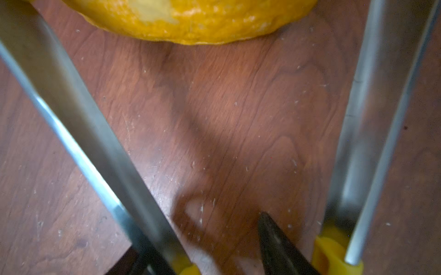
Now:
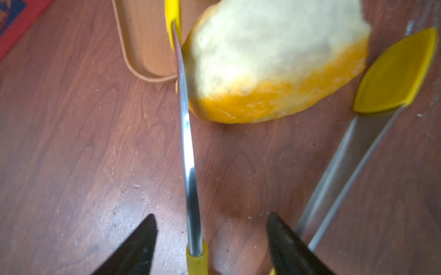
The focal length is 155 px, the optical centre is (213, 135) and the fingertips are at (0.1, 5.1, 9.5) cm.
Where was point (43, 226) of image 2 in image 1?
[19, 210]
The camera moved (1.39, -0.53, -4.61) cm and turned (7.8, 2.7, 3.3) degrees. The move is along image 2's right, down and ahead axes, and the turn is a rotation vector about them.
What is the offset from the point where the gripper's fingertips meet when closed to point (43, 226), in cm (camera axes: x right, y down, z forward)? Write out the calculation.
Same point in image 1: (19, 210)
Lens distortion: small
With the camera's turn undone = (19, 210) rotated by (-7.8, -2.7, -3.3) degrees = (-14, 258)
Disparity in x = -14 - 43 = -57 px
Pixels from centre = -14 - 213 = -227 px
Depth = (focal length * move right - pixels from centre * move ahead) / disparity = (155 * 1.39 - (-227) * (-4.61)) / (-57) = (215.45 - 1046.47) / (-57) = -831.02 / (-57) = 14.6 cm
Right of the camera ≈ -16.1 cm
Down from the camera ≈ 8.1 cm
From the fingertips = (right, down, depth) - fingertips = (-16.1, 8.1, 14.6) - (0.1, 5.1, 9.5) = (-16.2, 3.0, 5.1) cm
If I closed now, would that point be between the fingertips? no
